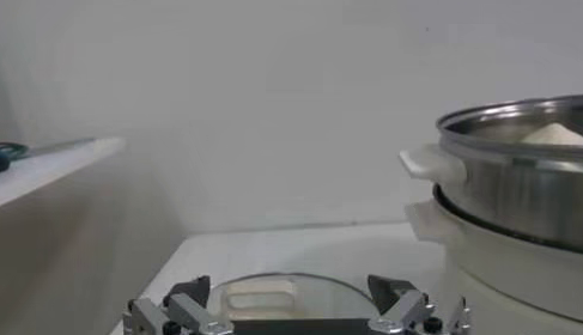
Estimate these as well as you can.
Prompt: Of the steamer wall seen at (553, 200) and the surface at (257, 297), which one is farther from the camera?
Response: surface at (257, 297)

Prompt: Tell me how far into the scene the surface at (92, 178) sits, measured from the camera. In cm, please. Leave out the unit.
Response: 74.4

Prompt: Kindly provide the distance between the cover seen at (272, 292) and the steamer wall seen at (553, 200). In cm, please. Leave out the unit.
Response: 26.5

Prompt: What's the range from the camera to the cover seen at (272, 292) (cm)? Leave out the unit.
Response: 41.2

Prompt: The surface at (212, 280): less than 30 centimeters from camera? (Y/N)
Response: N

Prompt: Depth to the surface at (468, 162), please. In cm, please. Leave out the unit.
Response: 33.2

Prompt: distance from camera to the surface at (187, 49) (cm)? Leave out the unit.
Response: 67.8

